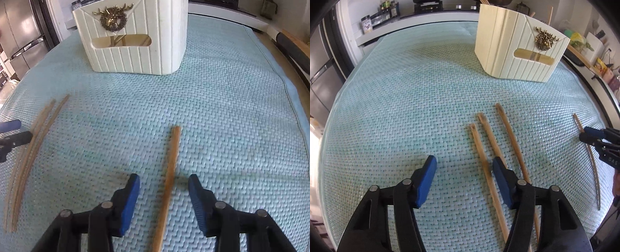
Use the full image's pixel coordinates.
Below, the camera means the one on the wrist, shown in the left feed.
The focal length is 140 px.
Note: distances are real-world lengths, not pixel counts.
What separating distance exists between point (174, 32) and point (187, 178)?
6.65 inches

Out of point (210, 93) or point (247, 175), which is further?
point (210, 93)

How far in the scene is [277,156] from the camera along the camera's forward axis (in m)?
0.121

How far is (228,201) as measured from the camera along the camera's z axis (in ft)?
0.342

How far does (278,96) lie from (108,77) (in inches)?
11.47

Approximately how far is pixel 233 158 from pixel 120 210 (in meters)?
0.116

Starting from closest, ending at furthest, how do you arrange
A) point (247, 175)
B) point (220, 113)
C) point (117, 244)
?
point (117, 244), point (247, 175), point (220, 113)

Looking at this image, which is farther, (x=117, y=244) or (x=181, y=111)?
(x=181, y=111)

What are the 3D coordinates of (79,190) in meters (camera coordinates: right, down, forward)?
(-0.078, 0.063, 0.121)

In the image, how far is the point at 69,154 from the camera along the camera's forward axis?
0.145m

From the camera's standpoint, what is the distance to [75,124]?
16.8cm

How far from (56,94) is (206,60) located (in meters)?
0.278

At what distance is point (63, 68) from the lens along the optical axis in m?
0.274

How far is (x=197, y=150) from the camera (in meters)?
0.137

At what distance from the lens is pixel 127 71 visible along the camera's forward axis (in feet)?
0.699

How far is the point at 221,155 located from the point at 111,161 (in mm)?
111

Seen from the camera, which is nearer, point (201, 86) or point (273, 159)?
point (273, 159)

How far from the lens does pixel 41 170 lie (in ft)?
0.438

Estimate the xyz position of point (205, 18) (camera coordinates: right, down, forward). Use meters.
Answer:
(0.187, -0.427, 0.421)

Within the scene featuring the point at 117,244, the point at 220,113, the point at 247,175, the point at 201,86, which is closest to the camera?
the point at 117,244

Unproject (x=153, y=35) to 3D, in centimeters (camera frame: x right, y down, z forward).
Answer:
(-0.4, -11.2, 15.3)

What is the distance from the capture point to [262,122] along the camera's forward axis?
14.9cm
